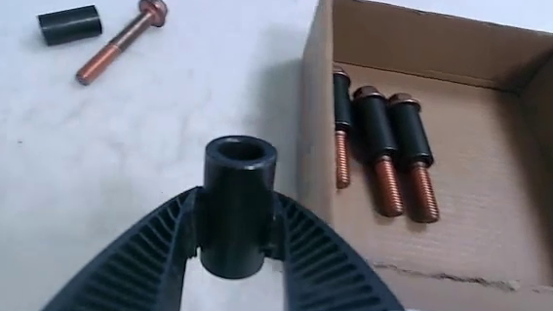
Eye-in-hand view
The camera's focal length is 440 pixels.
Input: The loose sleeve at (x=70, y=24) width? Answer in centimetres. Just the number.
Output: 1.9
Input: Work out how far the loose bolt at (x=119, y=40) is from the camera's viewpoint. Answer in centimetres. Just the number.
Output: 27.0
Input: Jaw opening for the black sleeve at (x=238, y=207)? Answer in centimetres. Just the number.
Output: 2.0
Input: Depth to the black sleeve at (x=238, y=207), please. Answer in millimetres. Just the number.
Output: 120
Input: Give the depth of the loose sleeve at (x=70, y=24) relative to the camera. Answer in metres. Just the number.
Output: 0.273
